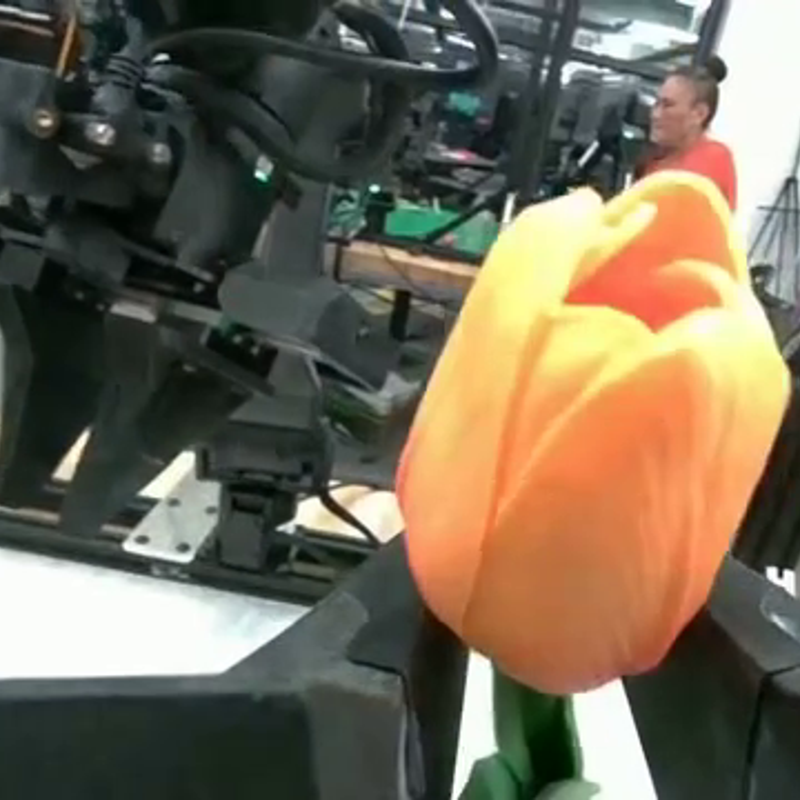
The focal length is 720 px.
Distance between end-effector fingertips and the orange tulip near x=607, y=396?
About 50 millimetres
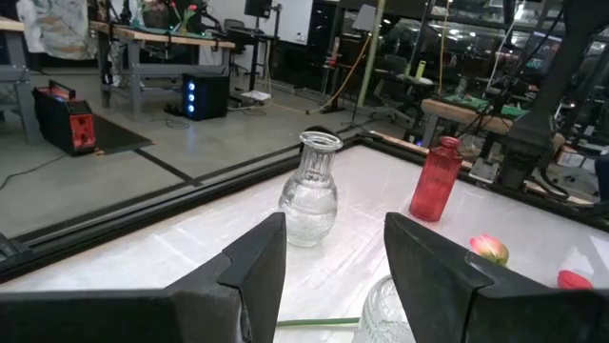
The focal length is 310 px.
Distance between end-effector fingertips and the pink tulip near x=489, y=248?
About 362 millimetres
